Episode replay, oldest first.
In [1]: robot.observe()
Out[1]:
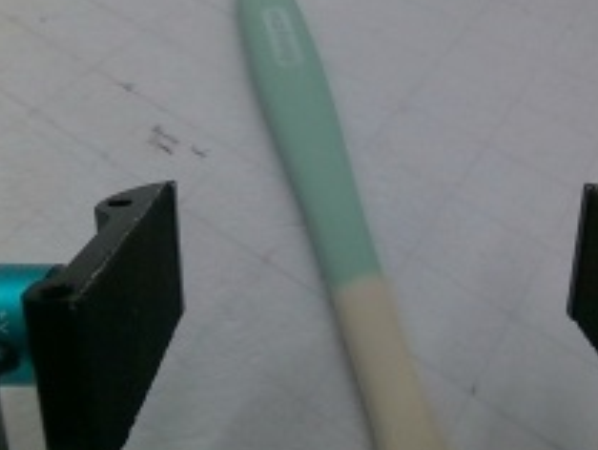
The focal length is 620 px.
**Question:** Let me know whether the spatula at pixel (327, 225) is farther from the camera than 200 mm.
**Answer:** no

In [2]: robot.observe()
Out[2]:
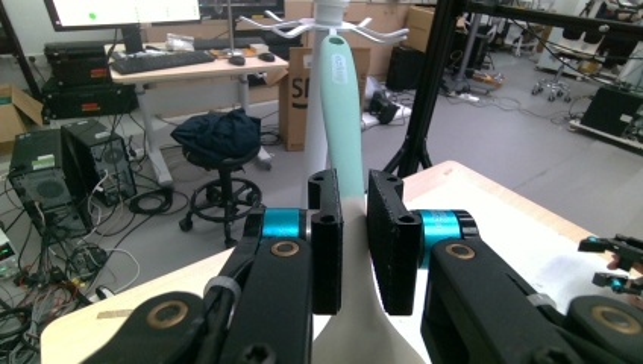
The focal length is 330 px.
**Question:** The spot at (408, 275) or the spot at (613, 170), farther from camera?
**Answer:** the spot at (613, 170)

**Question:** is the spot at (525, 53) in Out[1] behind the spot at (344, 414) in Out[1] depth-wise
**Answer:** yes

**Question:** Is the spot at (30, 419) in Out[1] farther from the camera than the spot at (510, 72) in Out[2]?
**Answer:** no

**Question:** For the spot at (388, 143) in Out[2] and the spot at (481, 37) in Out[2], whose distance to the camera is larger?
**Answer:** the spot at (481, 37) in Out[2]

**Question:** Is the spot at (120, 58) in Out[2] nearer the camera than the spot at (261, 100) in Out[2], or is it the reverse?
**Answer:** the spot at (120, 58) in Out[2]

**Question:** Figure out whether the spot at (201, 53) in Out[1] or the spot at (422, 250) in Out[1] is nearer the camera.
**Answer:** the spot at (422, 250) in Out[1]

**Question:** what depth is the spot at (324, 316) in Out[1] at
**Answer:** about 125 mm

